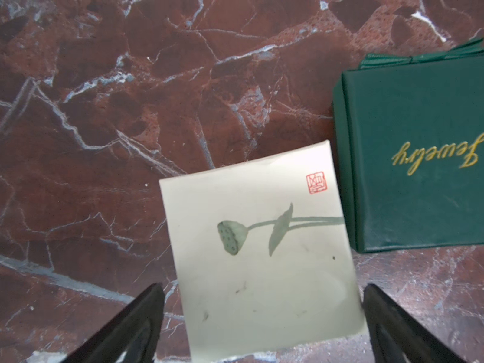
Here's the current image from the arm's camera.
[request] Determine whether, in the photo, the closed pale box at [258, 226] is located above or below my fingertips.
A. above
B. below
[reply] A
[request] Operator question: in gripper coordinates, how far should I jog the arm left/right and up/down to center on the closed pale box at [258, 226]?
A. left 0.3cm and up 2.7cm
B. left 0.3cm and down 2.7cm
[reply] A
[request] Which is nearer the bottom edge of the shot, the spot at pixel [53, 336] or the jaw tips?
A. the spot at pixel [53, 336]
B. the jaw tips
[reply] A
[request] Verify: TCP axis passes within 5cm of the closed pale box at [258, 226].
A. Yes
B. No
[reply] A
